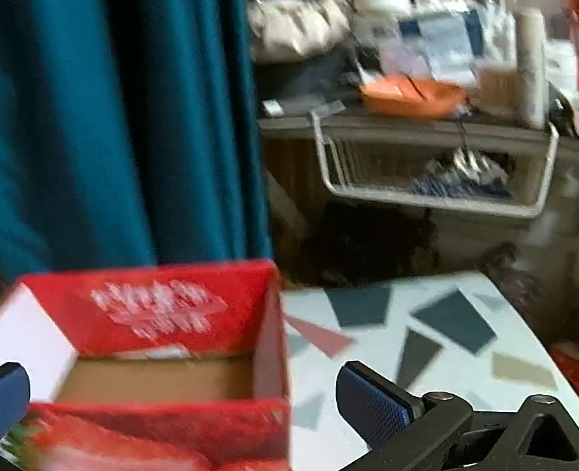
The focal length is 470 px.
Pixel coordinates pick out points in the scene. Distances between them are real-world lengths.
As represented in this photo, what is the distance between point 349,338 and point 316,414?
0.14 meters

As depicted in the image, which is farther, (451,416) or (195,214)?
(195,214)

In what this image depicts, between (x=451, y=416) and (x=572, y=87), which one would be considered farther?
(x=572, y=87)

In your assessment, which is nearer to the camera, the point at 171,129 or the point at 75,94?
the point at 75,94

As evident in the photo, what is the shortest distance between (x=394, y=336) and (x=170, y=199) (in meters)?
0.36

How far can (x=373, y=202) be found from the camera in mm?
1209

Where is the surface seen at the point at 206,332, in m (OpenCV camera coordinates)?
(-0.094, 0.111, 0.532)

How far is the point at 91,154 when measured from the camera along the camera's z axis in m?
0.56

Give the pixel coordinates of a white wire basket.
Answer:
(434, 171)

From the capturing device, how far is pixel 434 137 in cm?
64.0

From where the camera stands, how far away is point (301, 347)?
1.911 ft

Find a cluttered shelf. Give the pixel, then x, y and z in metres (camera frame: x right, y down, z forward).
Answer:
(457,116), at (0.242, -0.165, 0.626)

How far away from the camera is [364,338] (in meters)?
0.59

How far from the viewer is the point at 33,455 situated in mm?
318

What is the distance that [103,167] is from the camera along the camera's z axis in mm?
580

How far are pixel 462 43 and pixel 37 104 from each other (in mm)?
724

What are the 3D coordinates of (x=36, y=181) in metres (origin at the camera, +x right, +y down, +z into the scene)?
(-0.347, -0.079, 0.588)

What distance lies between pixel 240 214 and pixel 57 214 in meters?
0.27

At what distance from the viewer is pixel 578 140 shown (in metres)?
0.53
